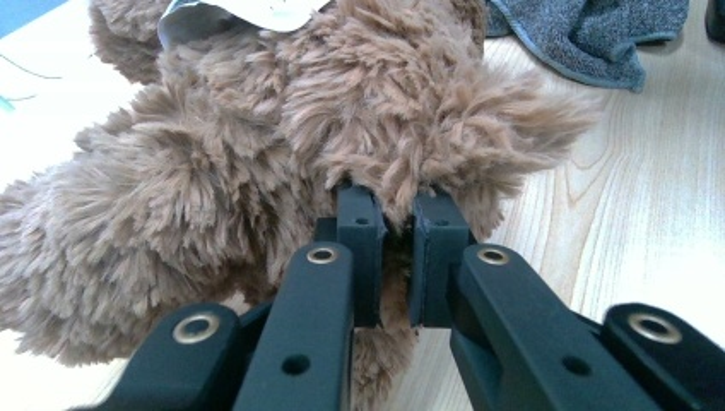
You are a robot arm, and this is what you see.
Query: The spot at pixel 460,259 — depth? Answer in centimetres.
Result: 8 centimetres.
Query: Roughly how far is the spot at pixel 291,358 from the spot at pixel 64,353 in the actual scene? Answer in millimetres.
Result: 106 millimetres.
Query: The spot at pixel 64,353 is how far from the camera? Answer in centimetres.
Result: 11 centimetres.
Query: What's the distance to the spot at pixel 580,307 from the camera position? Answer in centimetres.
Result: 19 centimetres.
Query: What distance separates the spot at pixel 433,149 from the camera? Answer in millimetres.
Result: 103 millimetres.
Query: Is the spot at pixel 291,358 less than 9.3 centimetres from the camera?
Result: Yes.
